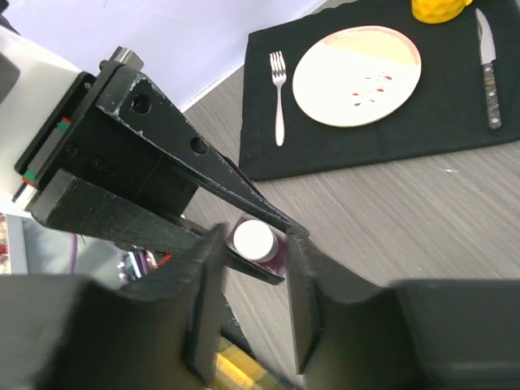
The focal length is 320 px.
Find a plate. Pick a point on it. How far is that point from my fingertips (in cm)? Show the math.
Where the fingertips would meet: at (255, 233), depth: about 14.9 cm
Plate: at (358, 75), depth: about 53.6 cm
Ahead = object depth - fingertip depth = 53.6 - 14.9 = 38.7 cm
Right of the fingertips: about 16.8 cm
Down from the fingertips: about -22.0 cm
Straight-line distance = sqrt(ahead^2 + right^2 + down^2) = sqrt(38.7^2 + 16.8^2 + (-22.0)^2) = 47.6 cm
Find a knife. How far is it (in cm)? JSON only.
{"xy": [488, 54], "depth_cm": 47.3}
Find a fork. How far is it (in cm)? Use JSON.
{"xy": [279, 73], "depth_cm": 60.1}
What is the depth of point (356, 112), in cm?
50.9
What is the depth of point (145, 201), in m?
0.170
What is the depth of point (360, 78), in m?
0.533
